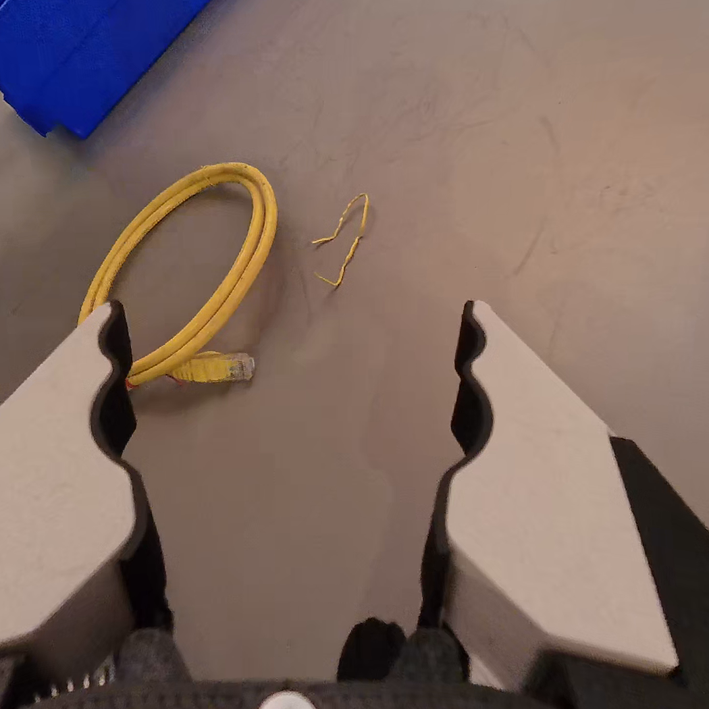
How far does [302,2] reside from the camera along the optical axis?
373 millimetres

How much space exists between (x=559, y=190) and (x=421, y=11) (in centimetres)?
16.0

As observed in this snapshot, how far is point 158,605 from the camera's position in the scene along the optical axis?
0.727ft

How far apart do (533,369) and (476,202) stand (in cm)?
15.6

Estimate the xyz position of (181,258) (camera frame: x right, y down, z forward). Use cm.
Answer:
(-10.5, -5.8, 31.5)

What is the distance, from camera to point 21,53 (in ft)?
1.179

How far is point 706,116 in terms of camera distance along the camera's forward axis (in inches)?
8.70

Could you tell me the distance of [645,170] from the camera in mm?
222

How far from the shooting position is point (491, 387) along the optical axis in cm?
10.3

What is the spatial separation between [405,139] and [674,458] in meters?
0.188

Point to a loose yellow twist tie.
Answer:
(351,251)

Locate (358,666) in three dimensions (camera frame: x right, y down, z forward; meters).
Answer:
(0.000, 0.106, 0.187)

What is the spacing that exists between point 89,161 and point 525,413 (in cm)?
43.0

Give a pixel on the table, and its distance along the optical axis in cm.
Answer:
[629,194], 22.0 cm

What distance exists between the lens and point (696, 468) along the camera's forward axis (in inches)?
6.90

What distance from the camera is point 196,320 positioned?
24.6 cm
